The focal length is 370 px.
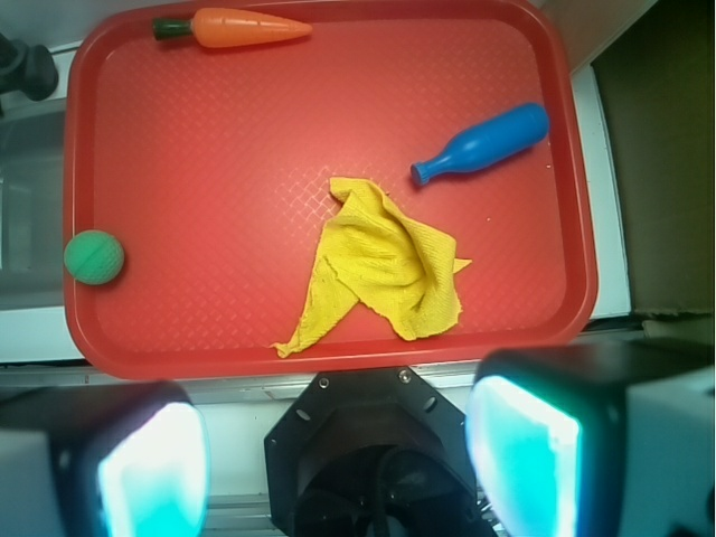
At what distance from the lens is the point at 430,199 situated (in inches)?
11.60

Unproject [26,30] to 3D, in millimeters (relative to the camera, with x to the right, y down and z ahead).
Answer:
(-283, -220, 289)

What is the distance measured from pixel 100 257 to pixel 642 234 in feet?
1.41

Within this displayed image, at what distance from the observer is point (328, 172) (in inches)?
11.64

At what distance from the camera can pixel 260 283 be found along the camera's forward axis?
290mm

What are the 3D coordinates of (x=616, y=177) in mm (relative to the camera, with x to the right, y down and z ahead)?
(243, -85, 307)

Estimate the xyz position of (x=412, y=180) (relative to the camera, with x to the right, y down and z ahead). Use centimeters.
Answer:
(5.8, -7.5, 29.5)

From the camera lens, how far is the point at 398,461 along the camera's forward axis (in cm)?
19.6

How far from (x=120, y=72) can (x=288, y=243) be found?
21.1 centimetres

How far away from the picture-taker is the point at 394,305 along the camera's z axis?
0.28 metres

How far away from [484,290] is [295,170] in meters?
0.18

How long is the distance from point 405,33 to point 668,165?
23.3cm

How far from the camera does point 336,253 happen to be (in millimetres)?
284

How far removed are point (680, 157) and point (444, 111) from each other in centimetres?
17.8

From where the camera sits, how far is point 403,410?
25.9cm

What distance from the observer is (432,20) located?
11.99 inches

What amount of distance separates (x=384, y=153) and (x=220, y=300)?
0.17m

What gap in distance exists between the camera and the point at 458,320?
0.29 metres
